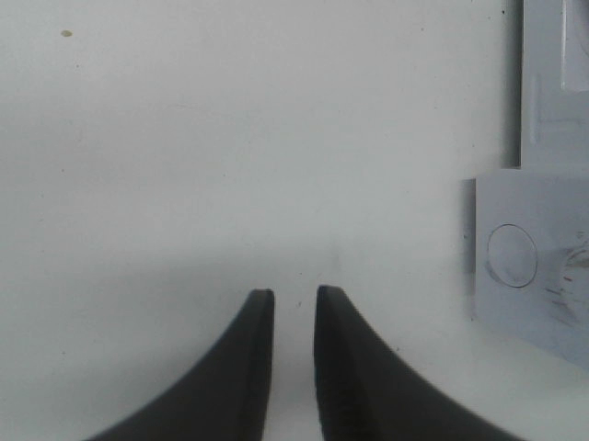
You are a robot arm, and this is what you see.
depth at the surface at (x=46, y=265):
23 cm.
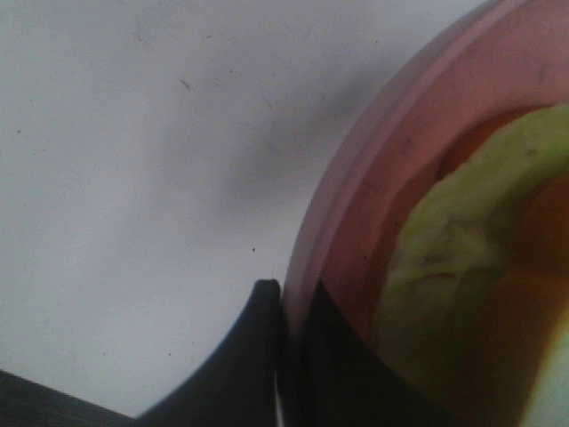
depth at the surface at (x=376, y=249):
13 cm.
